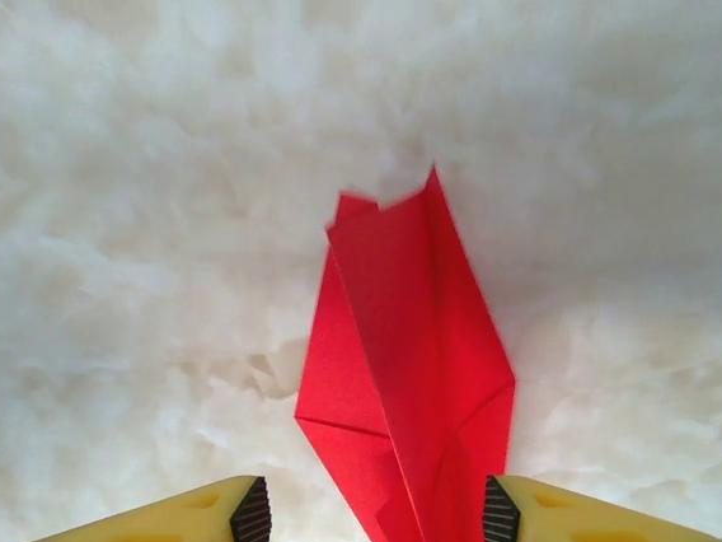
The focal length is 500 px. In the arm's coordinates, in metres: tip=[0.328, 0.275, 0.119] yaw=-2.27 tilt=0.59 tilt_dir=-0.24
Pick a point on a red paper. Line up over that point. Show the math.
Red paper: pixel (422, 337)
Spot straight below the gripper: (452, 422)
Gap right in the picture: about -0.009 m
Gap up in the picture: about 0.033 m
Picture right, in the arm's axes = (cos(yaw), sin(yaw)) = (cos(-2.27), sin(-2.27)) = (-0.644, -0.765)
Picture up, in the arm's axes = (-sin(yaw), cos(yaw)) = (0.765, -0.644)
Move = gap right * picture right + gap up * picture up = -0.009 * (-0.644, -0.765) + 0.033 * (0.765, -0.644) = (0.031, -0.014) m
New position = tip + move = (0.328, 0.275) + (0.031, -0.014) = (0.359, 0.261) m
Distance to move = sqrt(0.031^2 + (-0.014)^2) = 0.034 m
Lined up before the move (within 0.02 m)? 0.034 >= 0.02, so no
